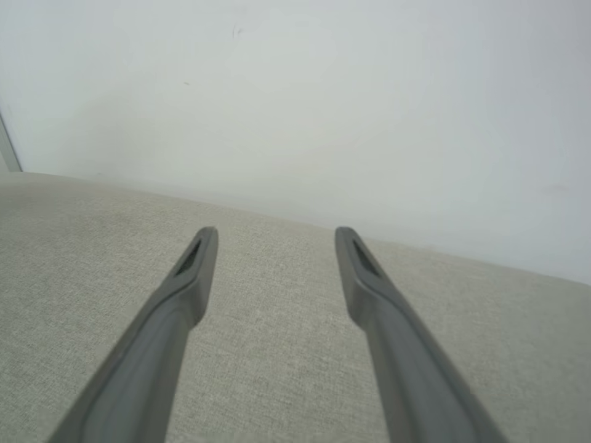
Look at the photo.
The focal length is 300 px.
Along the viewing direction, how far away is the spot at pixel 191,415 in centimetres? 19.6
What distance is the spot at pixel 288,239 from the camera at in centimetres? 39.6
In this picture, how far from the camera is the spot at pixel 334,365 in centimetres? 24.0
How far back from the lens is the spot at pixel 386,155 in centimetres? 52.7
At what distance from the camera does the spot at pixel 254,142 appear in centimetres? 56.7
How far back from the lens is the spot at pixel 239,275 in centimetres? 31.9
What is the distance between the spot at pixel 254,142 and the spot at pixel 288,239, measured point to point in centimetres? 25.4
